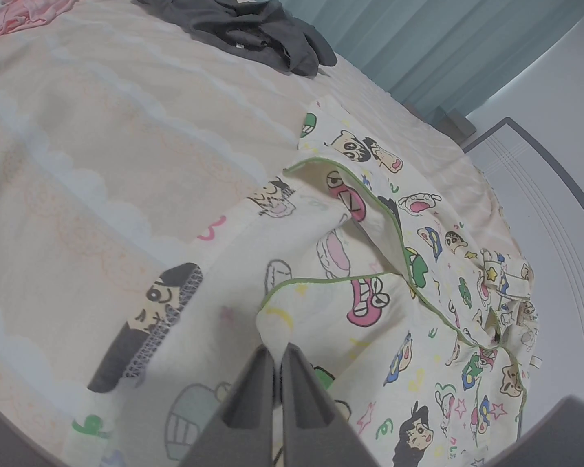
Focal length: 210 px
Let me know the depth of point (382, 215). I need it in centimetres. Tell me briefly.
The distance between the lens and point (382, 215) is 14.1 centimeters.
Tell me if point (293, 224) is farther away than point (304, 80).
No
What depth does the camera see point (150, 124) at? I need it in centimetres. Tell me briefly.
The depth of point (150, 124) is 10.8 centimeters.
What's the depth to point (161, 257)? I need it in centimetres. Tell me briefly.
The distance between the lens and point (161, 257) is 8.3 centimeters.
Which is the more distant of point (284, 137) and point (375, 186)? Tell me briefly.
Of point (284, 137) and point (375, 186), the camera is farther from point (284, 137).
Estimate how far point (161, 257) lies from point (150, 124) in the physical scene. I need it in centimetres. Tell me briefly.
Point (161, 257) lies at a distance from point (150, 124) of about 9.0 centimeters.
